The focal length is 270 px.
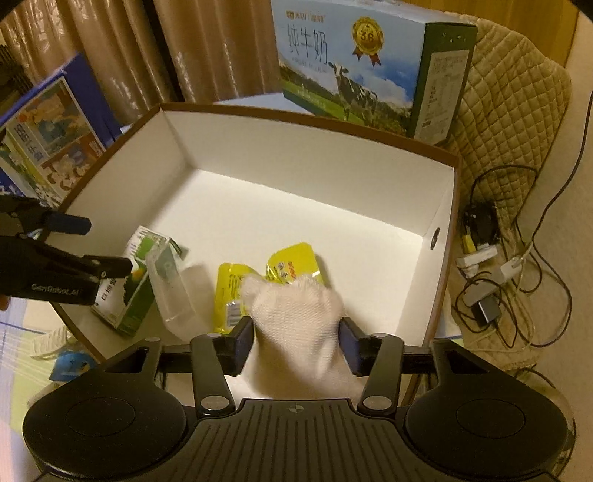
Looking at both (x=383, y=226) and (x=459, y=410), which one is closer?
(x=459, y=410)

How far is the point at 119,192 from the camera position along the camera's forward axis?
28.4cm

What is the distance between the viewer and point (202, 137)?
313mm

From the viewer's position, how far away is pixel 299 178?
1.007 ft

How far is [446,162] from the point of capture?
0.20 meters

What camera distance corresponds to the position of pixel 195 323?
0.23 metres

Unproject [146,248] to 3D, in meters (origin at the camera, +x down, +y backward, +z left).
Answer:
(-0.009, -0.280, 0.168)

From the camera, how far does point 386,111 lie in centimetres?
29.3

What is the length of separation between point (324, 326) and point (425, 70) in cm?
27.5

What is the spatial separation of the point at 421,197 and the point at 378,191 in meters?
0.04

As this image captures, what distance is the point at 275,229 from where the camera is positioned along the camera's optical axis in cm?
31.5

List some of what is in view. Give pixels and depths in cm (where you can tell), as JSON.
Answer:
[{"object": "white knitted cloth", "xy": [296, 326], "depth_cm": 12.2}, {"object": "quilted chair", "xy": [512, 111], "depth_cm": 38.8}, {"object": "clear plastic case", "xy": [173, 292]}, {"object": "green-and-white medicine carton", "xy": [125, 296], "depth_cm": 25.3}, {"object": "yellow pouch", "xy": [292, 263], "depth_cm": 26.2}]

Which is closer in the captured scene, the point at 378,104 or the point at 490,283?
the point at 378,104

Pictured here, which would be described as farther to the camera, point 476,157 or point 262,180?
point 476,157

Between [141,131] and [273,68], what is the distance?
123.4 centimetres

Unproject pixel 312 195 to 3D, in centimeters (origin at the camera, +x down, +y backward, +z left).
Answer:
(-7.2, -32.2, -1.9)

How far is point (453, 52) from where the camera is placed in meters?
0.21

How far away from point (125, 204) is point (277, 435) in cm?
34.5
